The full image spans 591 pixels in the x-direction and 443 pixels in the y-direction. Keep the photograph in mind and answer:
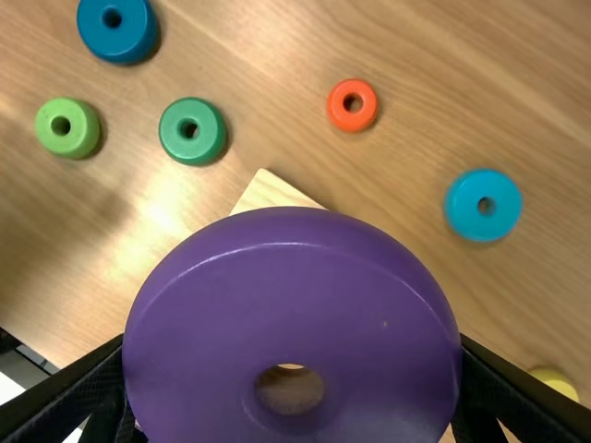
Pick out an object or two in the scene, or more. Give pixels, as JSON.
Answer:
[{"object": "purple ring", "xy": [278, 309]}]

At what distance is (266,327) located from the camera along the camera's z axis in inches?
2.85

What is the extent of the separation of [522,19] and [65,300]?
48.4 centimetres

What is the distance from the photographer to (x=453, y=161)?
0.316 meters

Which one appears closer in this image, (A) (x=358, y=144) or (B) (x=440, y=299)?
(B) (x=440, y=299)

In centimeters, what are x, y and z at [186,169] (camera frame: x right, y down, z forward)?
(-9.4, -4.9, 32.6)

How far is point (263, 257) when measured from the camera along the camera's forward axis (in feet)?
0.225

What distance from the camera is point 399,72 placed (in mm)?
313

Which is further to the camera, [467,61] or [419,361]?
[467,61]

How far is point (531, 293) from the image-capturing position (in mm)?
322

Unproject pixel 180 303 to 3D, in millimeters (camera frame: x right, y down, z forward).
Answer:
(-22, 16, 72)

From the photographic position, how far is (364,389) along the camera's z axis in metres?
0.077

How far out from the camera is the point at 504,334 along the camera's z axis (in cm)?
32.5

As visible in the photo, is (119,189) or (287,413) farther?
(119,189)

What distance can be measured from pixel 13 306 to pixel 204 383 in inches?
14.31

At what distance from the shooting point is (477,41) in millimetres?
308

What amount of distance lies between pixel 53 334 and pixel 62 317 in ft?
0.063

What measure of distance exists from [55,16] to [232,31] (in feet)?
0.532
